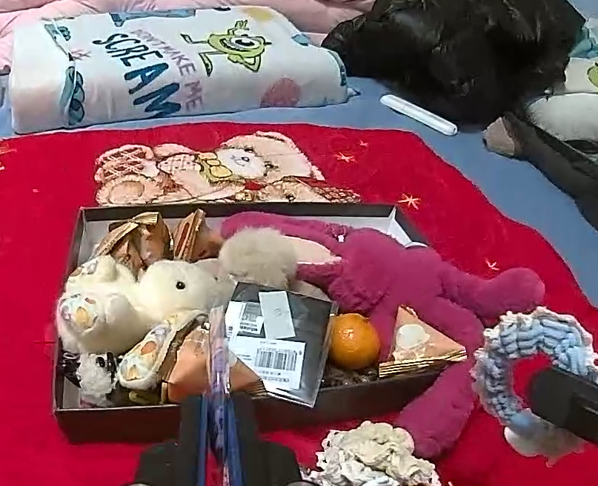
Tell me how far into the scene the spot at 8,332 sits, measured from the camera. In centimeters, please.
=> 28 cm
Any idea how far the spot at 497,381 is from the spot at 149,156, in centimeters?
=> 50 cm
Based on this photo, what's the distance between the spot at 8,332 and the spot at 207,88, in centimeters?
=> 53 cm
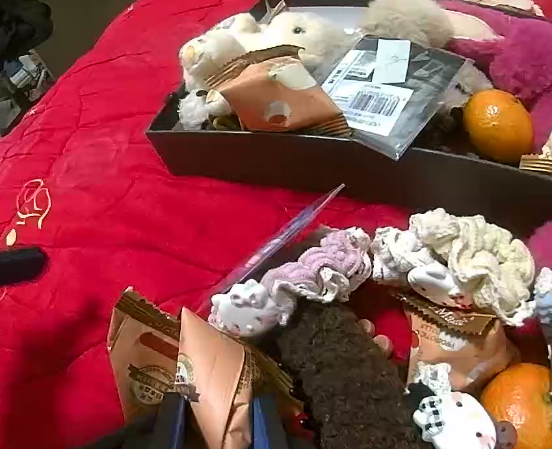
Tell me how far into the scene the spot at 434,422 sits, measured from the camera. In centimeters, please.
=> 9 cm
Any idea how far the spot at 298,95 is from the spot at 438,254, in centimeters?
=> 9 cm
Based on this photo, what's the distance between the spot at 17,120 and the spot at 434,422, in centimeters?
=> 172 cm
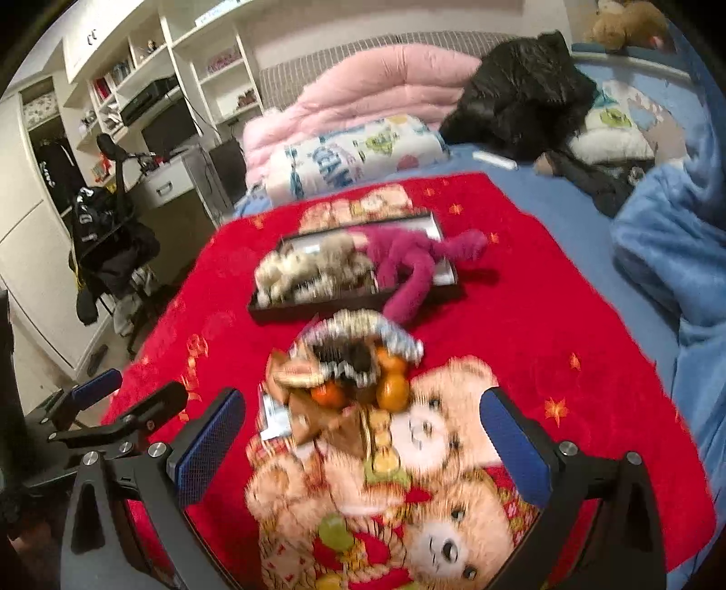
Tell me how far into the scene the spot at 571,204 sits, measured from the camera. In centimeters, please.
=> 51 cm
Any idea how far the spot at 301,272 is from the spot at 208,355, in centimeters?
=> 21 cm
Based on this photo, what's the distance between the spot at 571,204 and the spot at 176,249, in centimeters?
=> 195 cm
